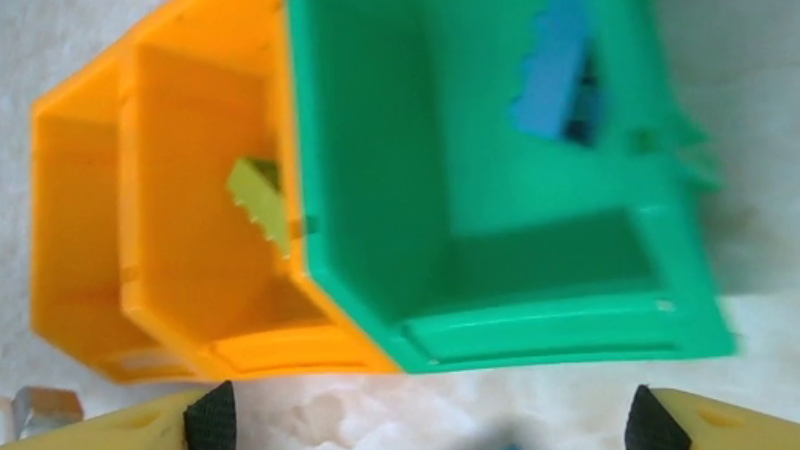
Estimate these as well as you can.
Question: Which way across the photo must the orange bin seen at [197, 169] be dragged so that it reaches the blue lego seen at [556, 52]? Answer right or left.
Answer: right

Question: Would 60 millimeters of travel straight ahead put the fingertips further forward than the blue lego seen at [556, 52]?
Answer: no

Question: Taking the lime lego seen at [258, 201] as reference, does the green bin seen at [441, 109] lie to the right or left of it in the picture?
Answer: right

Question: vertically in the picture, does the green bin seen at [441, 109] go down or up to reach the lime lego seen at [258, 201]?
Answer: down

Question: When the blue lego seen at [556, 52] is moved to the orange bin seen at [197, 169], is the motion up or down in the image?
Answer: down

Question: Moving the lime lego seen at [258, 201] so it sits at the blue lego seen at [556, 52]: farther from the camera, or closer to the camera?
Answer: closer

